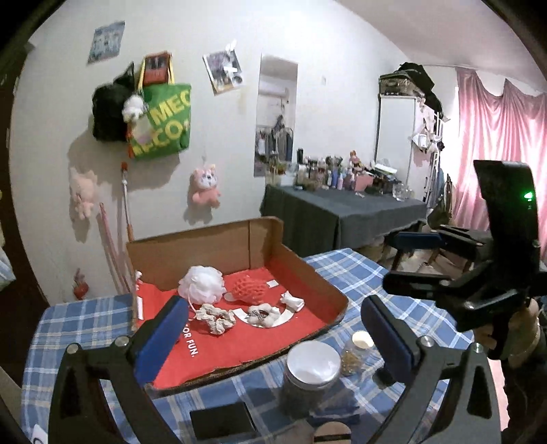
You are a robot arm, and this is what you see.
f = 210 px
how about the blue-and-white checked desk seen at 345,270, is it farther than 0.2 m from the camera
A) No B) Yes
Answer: B
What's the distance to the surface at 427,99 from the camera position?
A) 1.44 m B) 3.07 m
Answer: A
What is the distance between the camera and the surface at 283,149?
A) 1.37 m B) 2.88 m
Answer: A
